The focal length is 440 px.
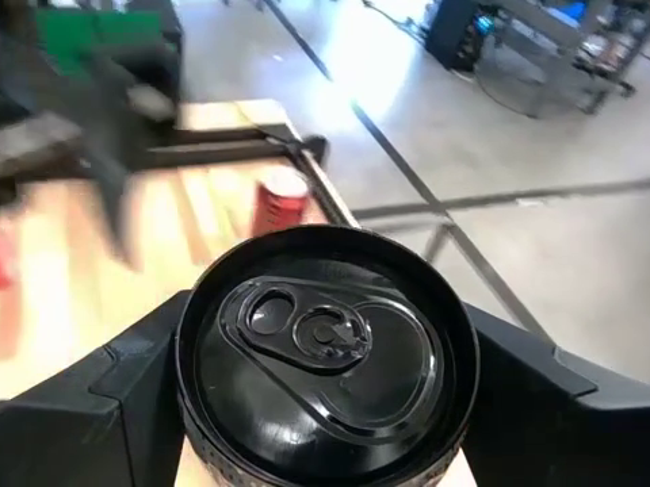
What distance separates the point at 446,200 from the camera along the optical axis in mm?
2117

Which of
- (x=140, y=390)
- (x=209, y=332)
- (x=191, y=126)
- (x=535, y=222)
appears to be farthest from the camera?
(x=535, y=222)

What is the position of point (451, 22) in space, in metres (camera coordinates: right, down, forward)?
(0.878, -1.551, 3.144)

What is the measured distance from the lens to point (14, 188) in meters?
0.197

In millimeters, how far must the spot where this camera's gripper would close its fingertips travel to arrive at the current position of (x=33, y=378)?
428

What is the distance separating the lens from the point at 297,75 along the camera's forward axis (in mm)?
2780

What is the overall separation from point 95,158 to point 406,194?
198.4cm

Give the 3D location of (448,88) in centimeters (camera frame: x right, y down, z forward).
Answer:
(83.4, -105.6, 306.5)

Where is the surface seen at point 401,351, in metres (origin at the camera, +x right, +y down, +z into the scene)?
(0.015, 0.021, 0.088)

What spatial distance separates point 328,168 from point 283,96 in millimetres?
699

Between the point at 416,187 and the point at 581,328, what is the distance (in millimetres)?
887

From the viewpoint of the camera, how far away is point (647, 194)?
8.449 ft

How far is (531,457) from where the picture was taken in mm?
71

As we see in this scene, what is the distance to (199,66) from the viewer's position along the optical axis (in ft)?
8.515

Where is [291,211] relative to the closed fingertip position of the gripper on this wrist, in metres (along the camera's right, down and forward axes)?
(-0.039, -0.055, 0.393)

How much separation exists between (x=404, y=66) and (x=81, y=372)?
11.214 ft

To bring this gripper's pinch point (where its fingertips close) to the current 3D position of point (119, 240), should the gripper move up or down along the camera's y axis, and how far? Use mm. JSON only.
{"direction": "up", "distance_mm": 20}

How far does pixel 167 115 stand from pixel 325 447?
181mm

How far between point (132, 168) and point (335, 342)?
0.506ft

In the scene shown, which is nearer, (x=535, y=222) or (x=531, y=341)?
(x=531, y=341)

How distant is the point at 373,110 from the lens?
2.616 meters

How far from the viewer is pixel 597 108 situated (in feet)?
10.700

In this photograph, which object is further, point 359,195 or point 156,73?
point 359,195

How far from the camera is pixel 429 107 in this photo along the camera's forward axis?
278.2 cm

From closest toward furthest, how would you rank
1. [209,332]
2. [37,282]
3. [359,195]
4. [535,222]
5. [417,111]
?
1. [209,332]
2. [37,282]
3. [359,195]
4. [535,222]
5. [417,111]

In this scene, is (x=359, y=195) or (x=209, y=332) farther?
(x=359, y=195)

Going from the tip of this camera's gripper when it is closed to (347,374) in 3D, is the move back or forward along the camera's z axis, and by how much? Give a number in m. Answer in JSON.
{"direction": "back", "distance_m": 0.026}
